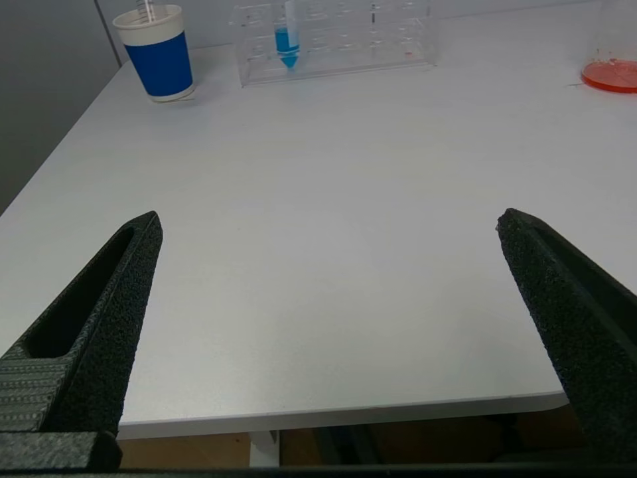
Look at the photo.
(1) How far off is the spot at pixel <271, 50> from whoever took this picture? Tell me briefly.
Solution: Close to 54.2 centimetres.
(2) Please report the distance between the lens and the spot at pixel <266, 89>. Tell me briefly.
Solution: Somewhere near 51.1 centimetres.
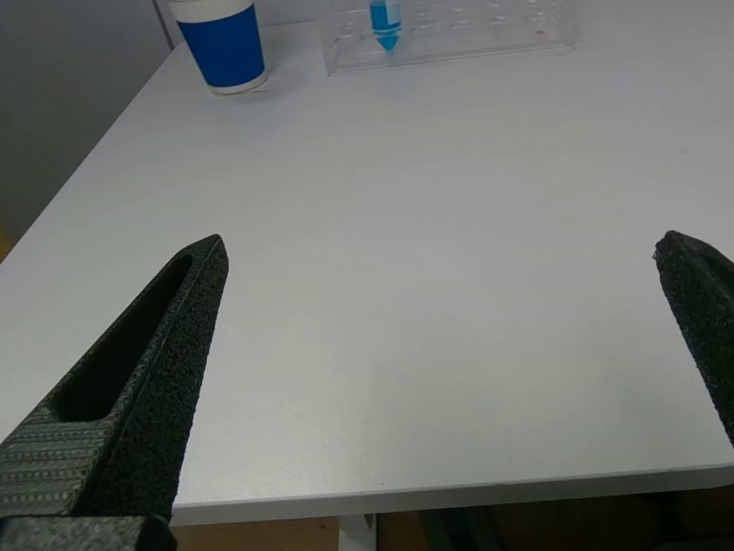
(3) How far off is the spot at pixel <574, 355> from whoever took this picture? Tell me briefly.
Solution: Close to 24.6 centimetres.
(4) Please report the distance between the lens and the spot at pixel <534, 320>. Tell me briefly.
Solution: Somewhere near 26.5 centimetres.
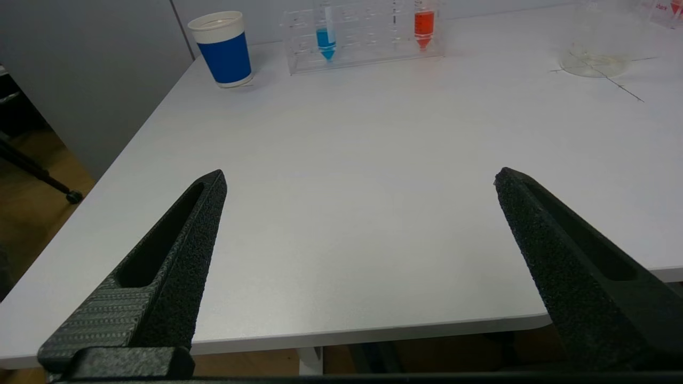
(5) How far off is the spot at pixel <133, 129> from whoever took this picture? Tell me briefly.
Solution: Close to 90.3 centimetres.
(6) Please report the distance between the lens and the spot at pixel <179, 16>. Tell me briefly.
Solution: Somewhere near 70.8 centimetres.
